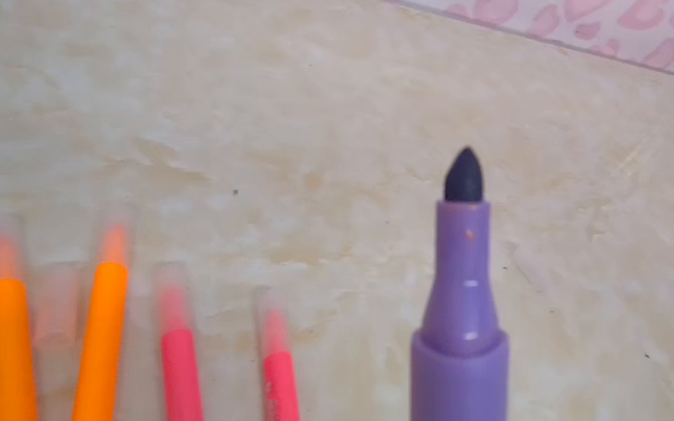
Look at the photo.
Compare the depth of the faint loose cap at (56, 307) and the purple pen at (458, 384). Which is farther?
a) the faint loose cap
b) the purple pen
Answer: a
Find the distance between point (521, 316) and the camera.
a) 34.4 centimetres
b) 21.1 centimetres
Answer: a
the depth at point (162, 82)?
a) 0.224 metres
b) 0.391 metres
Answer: b
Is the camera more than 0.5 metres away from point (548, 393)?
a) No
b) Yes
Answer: a
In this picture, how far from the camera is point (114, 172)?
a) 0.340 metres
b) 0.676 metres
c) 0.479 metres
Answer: a
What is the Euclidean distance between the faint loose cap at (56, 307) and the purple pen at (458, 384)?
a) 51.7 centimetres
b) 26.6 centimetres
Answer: b
